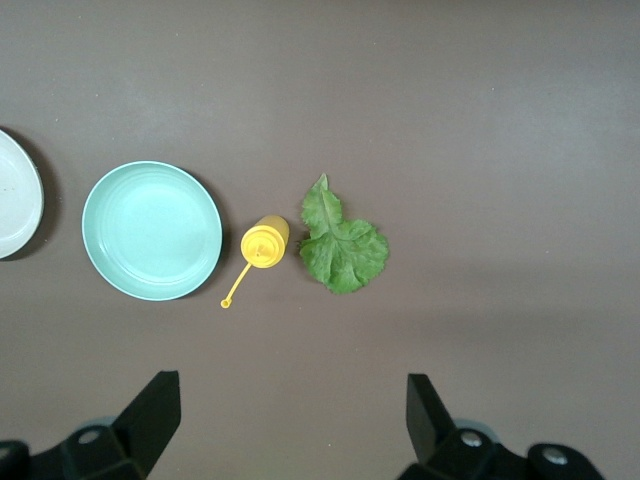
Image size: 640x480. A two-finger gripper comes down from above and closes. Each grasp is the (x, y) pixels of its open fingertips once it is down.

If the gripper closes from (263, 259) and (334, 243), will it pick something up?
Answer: No

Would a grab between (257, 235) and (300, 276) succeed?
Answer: No

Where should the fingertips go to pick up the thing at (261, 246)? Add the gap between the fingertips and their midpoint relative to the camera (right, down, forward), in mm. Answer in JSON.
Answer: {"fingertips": [[244, 223], [287, 264]], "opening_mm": 67, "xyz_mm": [-64, 3, 439]}

